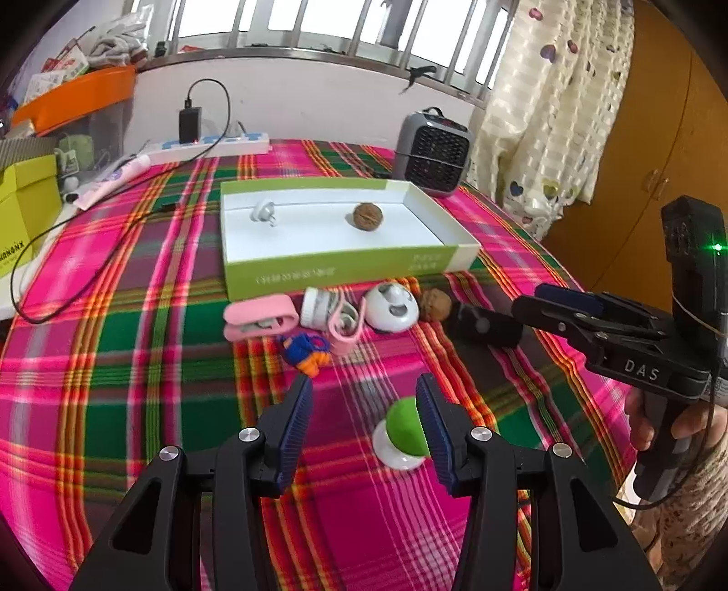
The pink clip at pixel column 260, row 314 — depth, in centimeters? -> 16 centimeters.
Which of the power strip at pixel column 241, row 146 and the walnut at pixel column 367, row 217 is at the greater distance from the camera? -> The power strip.
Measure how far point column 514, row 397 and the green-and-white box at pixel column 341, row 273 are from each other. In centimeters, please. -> 17 centimeters.
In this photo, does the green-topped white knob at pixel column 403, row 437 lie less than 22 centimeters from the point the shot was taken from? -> Yes.
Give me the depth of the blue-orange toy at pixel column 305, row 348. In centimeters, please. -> 16 centimeters.
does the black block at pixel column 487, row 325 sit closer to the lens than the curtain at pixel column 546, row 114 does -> Yes.
